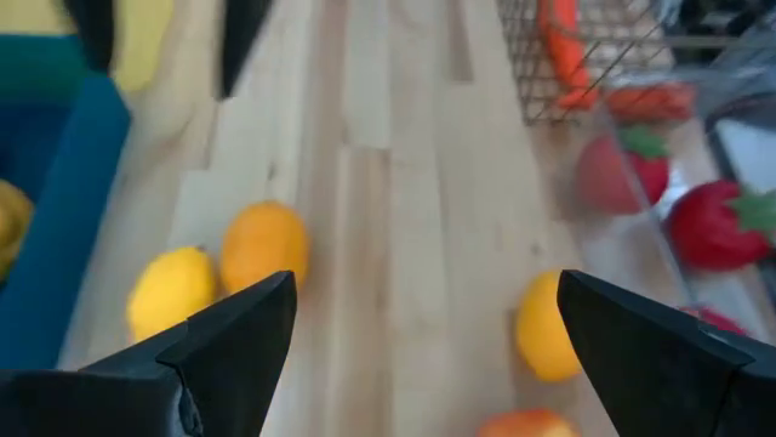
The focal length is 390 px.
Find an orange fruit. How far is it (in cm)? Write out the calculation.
Position in the image: (264, 248)
Edges: (222, 249), (307, 241)
Size in pixels = √((307 - 222)² + (249 - 241)²) = 85 px
Real size ≈ 5.6 cm
Depth = focal length × real size / size in pixels = 390 × 5.6 / 85 = 25.7 cm
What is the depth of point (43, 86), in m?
0.331
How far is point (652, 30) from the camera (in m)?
0.444
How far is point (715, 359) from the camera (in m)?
0.061
